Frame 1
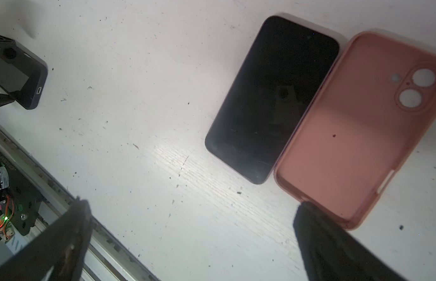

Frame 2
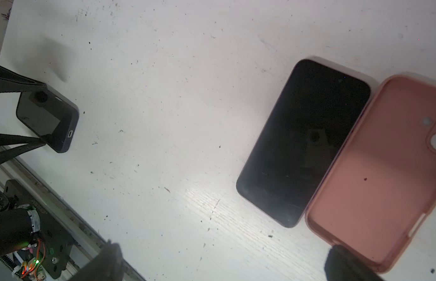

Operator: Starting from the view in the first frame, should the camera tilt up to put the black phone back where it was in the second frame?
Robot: Yes
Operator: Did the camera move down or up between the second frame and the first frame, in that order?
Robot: Down
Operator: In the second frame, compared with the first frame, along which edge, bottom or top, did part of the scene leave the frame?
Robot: Bottom
